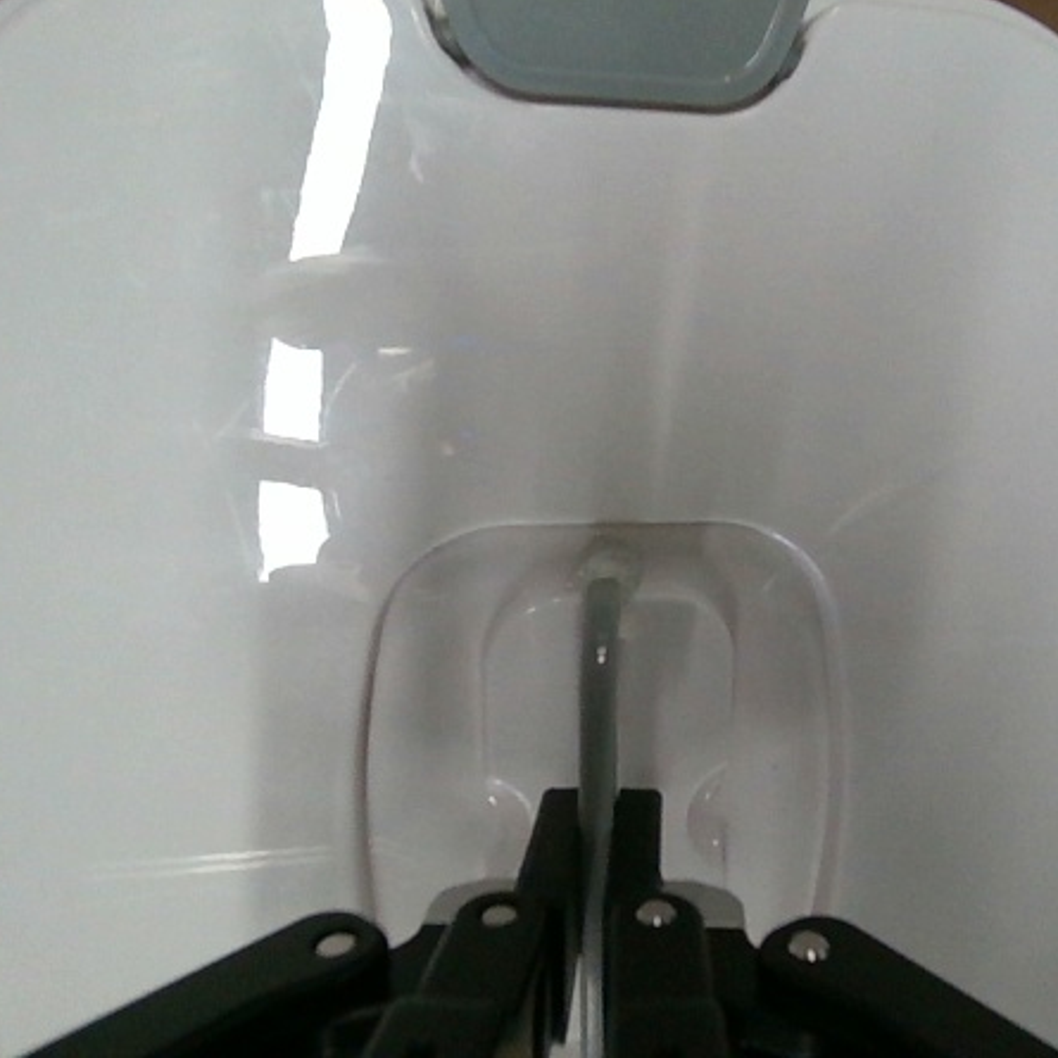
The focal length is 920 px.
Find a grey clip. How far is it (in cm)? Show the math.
Location: (621, 13)
Edges: (436, 0), (801, 24)
Apparent size = √((801 − 436)² + (24 − 0)²) = 366 px
Actual size ≈ 6.0 cm
Distance = focal length × actual size / apparent size = 920 × 6.0 / 366 = 15.1 cm
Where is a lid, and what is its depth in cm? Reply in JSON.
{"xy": [531, 345], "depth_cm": 16.9}
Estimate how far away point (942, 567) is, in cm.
18.4
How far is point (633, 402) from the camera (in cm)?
17.4
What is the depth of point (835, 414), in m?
0.178
